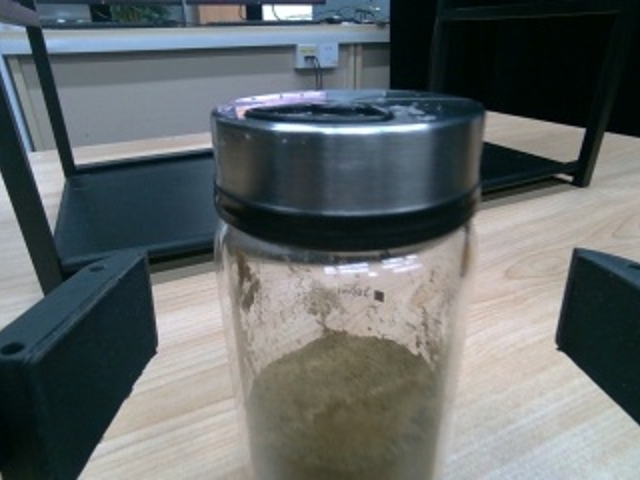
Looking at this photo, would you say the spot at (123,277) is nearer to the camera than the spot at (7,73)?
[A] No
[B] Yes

[B]

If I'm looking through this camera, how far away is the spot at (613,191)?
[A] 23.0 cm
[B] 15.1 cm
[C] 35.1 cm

[C]

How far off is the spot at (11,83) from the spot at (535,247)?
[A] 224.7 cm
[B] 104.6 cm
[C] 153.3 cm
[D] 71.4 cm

[C]

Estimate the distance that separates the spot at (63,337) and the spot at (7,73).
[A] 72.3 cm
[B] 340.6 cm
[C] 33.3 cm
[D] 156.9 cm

[D]

